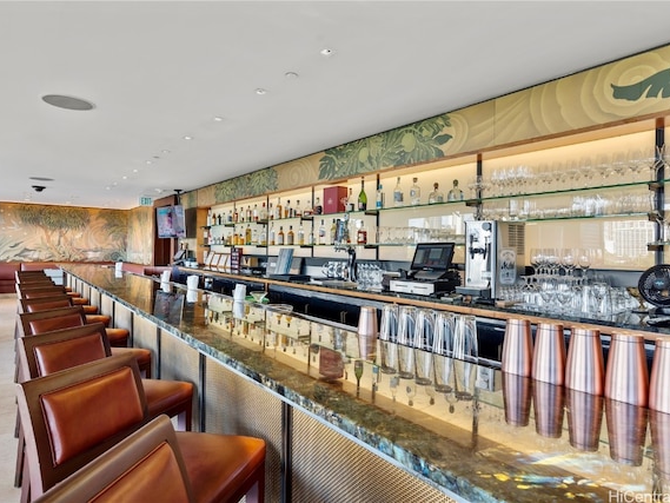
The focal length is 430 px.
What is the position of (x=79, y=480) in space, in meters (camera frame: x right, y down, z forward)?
(-0.36, 0.32, 0.61)

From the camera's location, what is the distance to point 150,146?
19.2 feet

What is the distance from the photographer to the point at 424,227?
5012 millimetres

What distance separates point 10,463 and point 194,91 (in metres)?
3.08

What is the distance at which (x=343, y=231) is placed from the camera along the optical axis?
5.85 meters

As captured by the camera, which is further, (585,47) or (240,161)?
(240,161)

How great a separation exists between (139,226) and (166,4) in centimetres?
1261

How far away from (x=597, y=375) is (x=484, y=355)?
2.31m

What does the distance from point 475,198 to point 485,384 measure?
11.1ft

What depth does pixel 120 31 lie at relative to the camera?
2753mm

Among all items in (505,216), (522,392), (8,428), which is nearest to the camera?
(522,392)

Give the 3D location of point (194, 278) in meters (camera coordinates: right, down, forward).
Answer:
(-1.21, 0.23, 3.73)

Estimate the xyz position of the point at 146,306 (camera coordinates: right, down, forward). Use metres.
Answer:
(-1.09, 0.32, 2.49)

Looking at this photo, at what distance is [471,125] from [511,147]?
42cm

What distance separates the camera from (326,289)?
487 cm

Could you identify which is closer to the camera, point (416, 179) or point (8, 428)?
point (8, 428)

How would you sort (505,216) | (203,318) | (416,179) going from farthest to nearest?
(416,179)
(505,216)
(203,318)

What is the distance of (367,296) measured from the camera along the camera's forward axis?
13.9 feet

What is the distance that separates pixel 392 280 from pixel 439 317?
8.78 feet

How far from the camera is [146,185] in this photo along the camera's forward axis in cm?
932

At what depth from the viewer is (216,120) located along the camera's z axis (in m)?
4.65

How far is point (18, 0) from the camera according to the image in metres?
2.43

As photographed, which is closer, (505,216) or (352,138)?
(505,216)
